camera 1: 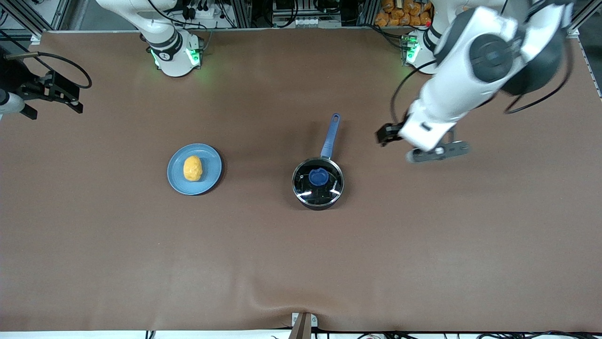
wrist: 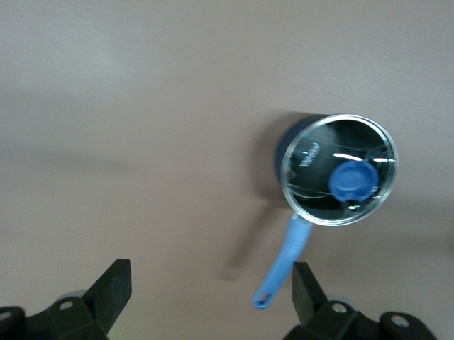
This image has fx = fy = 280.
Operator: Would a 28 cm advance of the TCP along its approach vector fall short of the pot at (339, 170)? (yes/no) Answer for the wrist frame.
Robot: No
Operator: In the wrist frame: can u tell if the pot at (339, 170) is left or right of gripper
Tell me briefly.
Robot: Right.
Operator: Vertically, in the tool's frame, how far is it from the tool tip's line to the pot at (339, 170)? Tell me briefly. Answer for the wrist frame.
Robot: Estimate: 4.9 cm up.
